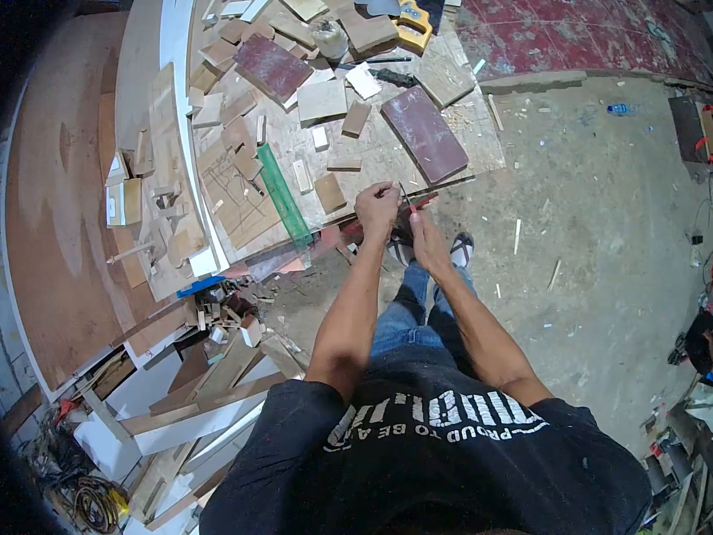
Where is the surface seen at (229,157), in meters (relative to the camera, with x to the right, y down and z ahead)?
(-0.321, -0.268, 0.586)

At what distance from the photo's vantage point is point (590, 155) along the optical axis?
0.94m

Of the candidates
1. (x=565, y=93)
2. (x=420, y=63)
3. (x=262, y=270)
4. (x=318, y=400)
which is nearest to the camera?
(x=318, y=400)

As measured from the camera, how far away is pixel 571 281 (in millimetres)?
1166

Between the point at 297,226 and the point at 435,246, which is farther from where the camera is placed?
the point at 297,226

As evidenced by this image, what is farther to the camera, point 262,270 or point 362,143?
point 262,270

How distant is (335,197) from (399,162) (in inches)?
6.02

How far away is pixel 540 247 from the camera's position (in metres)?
1.14

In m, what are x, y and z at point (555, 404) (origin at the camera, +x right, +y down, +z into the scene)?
(0.248, 0.176, 0.248)

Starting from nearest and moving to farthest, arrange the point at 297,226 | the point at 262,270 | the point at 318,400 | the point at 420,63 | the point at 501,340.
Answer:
the point at 318,400, the point at 501,340, the point at 420,63, the point at 297,226, the point at 262,270

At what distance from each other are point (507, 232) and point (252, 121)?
3.858ft

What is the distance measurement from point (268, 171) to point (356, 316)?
1.322 ft

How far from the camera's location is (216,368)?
4.688ft

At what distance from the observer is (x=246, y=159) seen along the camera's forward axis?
1.876 ft

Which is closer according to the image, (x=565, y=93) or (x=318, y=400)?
(x=318, y=400)

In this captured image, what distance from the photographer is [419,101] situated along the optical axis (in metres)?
0.46

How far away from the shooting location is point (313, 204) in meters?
0.59

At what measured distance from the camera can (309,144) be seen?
555 millimetres

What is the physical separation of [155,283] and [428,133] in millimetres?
940

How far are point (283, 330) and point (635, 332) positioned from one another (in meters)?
2.47

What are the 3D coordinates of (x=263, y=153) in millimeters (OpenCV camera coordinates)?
(-224, -262, 575)

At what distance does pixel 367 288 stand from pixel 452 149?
0.32 m

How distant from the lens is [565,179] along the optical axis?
101.9cm
